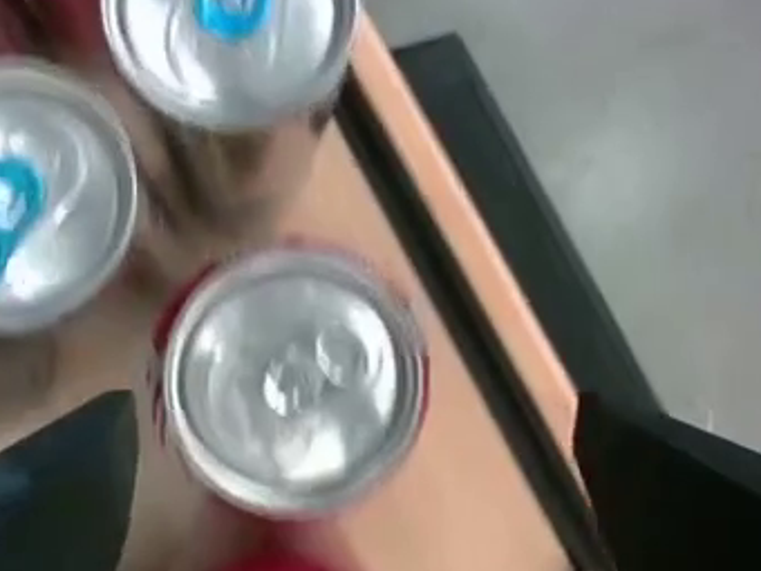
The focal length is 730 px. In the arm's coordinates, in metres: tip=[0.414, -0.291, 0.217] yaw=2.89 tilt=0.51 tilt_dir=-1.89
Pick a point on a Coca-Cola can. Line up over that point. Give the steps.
Coca-Cola can: at (289, 377)
Where the gripper would land: (349, 423)
Gap right in the picture ≈ -0.012 m
Gap up in the picture ≈ 0.009 m
Picture right, in the arm's axes = (cos(yaw), sin(yaw)) = (cos(2.89), sin(2.89)) = (-0.969, 0.249)
Picture up, in the arm's axes = (-sin(yaw), cos(yaw)) = (-0.249, -0.969)
Move = gap right · picture right + gap up · picture up = -0.012 · (-0.969, 0.249) + 0.009 · (-0.249, -0.969) = (0.009, -0.012) m
Goal = tip + move = (0.414, -0.291) + (0.009, -0.012) = (0.423, -0.303) m
Length of the move = √(0.009² + (-0.012)²) = 0.015 m
Already lined up (within 0.02 m)? 0.015 < 0.02, so yes
